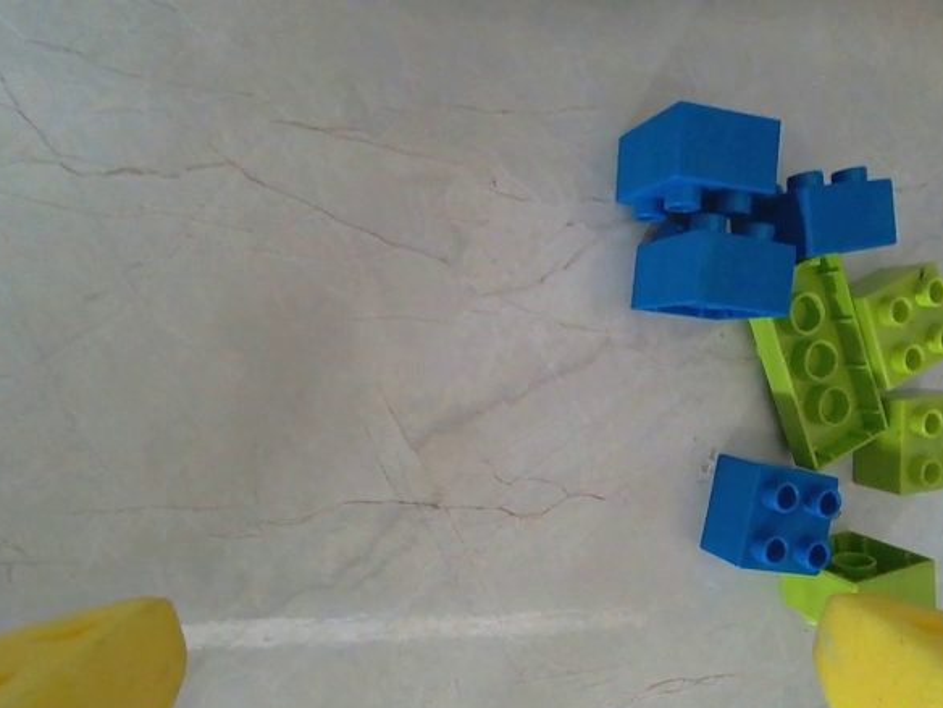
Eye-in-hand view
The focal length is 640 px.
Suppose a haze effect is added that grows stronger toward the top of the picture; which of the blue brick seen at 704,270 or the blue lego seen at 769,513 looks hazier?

the blue brick

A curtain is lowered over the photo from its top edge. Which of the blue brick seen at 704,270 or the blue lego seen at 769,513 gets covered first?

the blue brick

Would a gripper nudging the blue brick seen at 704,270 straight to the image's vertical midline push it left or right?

left

